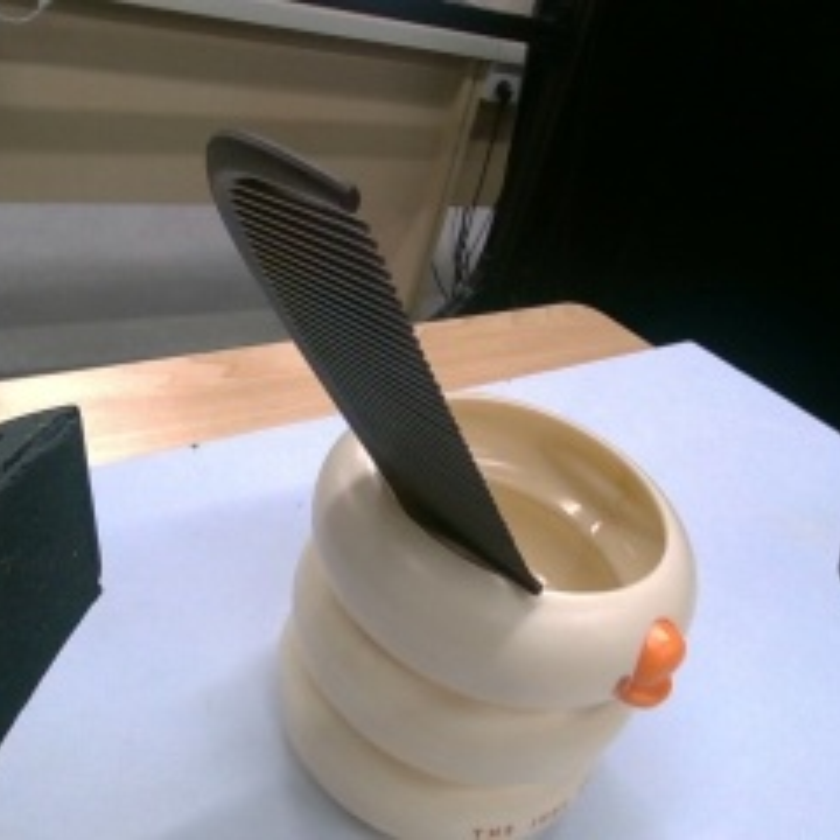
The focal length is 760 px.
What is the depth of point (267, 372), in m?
0.438
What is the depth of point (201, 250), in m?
2.145
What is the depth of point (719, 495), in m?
0.403
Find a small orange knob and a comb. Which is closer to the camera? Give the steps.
Small orange knob: pixel (652, 663), depth ≈ 17.1 cm
Comb: pixel (355, 344), depth ≈ 13.0 cm
Comparison: 13.0 < 17.1
Closer to the camera: comb
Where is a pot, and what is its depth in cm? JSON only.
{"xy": [484, 645], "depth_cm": 16.7}
